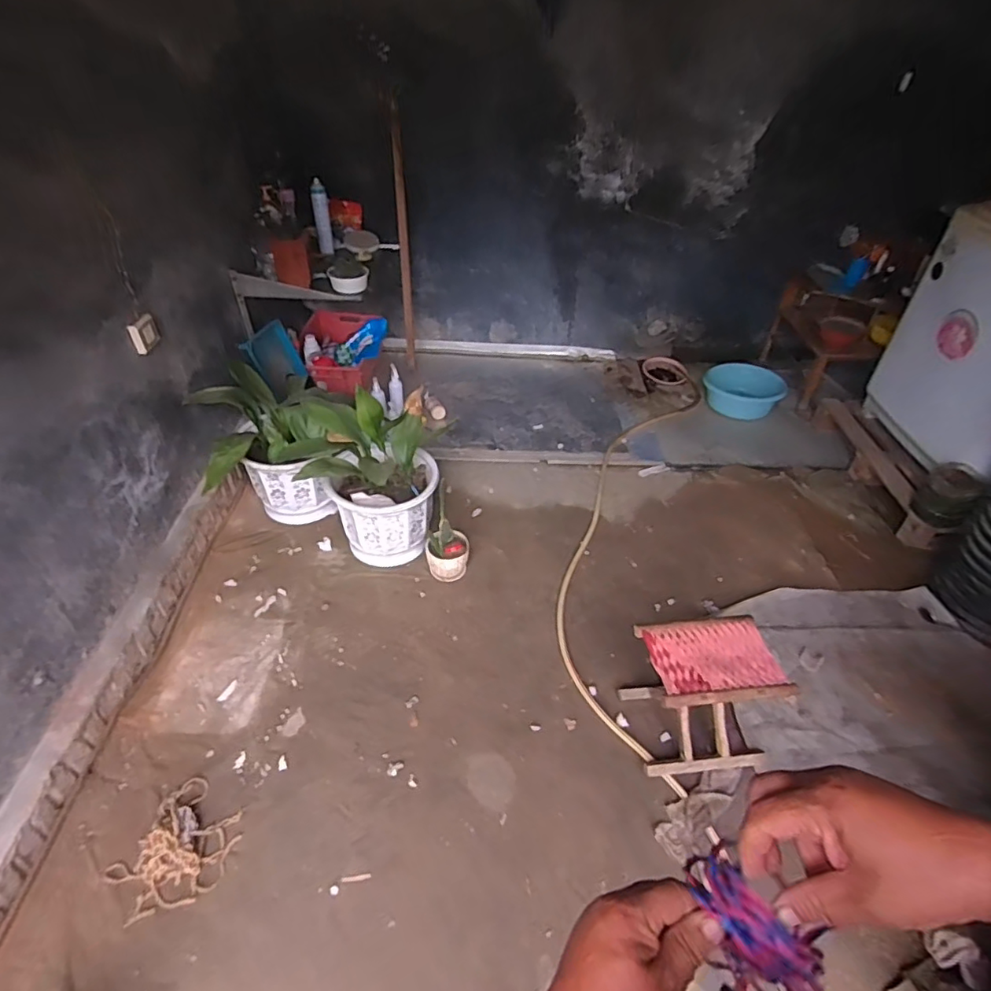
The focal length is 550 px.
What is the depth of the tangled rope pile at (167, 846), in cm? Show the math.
Endpoints: (204, 779), (125, 927)
Real size ≈ 38.2 cm
Apparent size = √((204 − 125)² + (927 − 779)²) = 168 px
Distance = focal length × real size / apparent size = 550 × 38.2 / 168 = 125.1 cm
